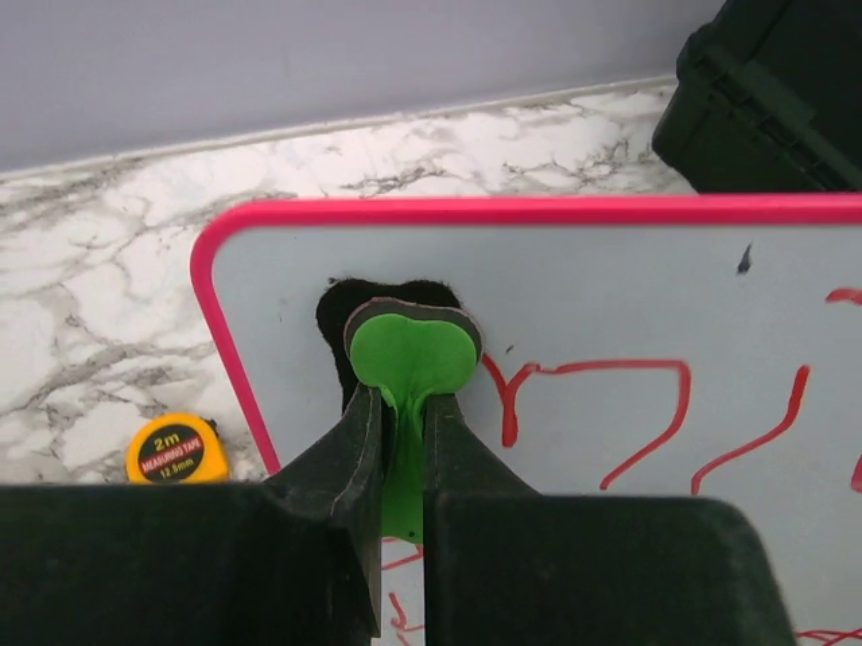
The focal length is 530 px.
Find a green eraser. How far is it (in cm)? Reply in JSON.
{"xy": [411, 353], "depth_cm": 12.9}
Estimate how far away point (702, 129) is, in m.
0.49
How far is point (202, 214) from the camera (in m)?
0.45
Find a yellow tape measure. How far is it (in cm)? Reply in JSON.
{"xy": [177, 451], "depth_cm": 33.8}
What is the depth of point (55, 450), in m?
0.35
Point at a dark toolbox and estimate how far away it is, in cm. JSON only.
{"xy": [768, 94], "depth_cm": 42.4}
